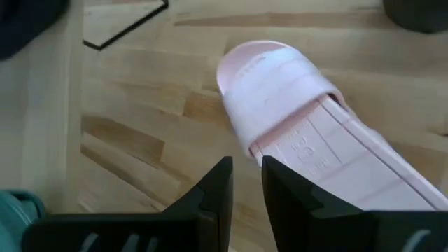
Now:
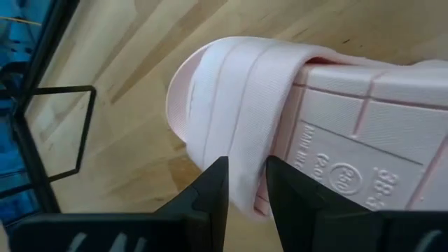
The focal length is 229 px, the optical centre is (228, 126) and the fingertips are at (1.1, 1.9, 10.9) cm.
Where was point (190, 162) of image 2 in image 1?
[206, 102]
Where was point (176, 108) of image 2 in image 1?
[228, 67]
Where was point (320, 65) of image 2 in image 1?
[333, 99]
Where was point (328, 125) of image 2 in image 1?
[317, 127]
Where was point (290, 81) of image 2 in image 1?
[314, 98]
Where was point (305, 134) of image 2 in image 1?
[304, 125]
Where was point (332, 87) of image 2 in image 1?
[331, 111]
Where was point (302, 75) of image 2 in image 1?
[322, 97]
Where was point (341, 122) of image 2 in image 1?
[324, 129]
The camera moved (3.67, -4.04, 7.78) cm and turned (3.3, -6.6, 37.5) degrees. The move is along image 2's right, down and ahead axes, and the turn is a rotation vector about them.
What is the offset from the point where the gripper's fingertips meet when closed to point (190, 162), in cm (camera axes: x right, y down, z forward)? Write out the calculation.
Match in image 1: (206, 102)
Lens distortion: small
With the camera's turn undone = (206, 102) rotated by (-3.3, 6.6, -37.5) degrees = (225, 124)
Shift in y = 124 - 162 = -38 px
Pixels from centre = 124 - 126 = -2 px
Depth = (focal length * move down - pixels from centre * move ahead) / shift = (229 * (-4.04) - (-2) * 7.78) / (-38) = (-925.16 - (-15.56)) / (-38) = -909.6 / (-38) = 23.9 cm
Right of the camera = (x - centre x) * depth / focal length = (190 - 228) * 23.9 / 229 = -4.0 cm
Down from the camera = (y - centre y) * depth / focal length = (162 - 126) * 23.9 / 229 = 3.8 cm
Offset = (right, down, depth) - fingertips = (-4.0, 3.8, 23.9) - (1.1, 1.9, 10.9) = (-5.1, 1.9, 13.0) cm
Would closing now pinch that exact spot? no
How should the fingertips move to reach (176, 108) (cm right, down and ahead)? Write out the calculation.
Match in image 1: (228, 67)
Lens distortion: small
With the camera's turn undone = (228, 67) rotated by (-3.3, 6.6, -37.5) degrees = (221, 84)
Shift in x = 221 - 176 = 45 px
Pixels from centre = 221 - 228 = -7 px
Depth = (focal length * move right - pixels from centre * move ahead) / shift = (229 * 3.67 - (-7) * 7.78) / 45 = (840.43 - (-54.46)) / 45 = 894.89 / 45 = 19.9 cm
Right of the camera = (x - centre x) * depth / focal length = (176 - 228) * 19.9 / 229 = -4.5 cm
Down from the camera = (y - centre y) * depth / focal length = (108 - 126) * 19.9 / 229 = -1.6 cm
Offset = (right, down, depth) - fingertips = (-4.5, -1.6, 19.9) - (1.1, 1.9, 10.9) = (-5.6, -3.5, 9.0) cm
Would closing now pinch that exact spot? no
